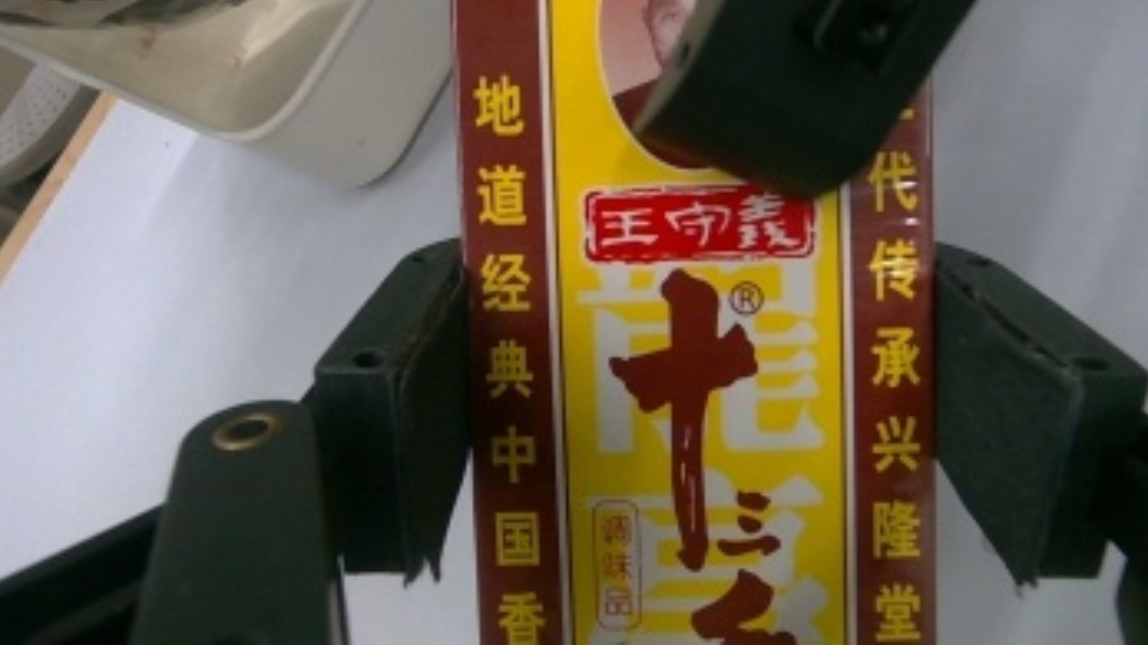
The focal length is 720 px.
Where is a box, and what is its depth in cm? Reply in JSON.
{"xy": [706, 487], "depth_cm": 8.0}
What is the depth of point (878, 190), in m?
0.08
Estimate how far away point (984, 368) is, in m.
0.07
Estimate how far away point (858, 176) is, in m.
0.08
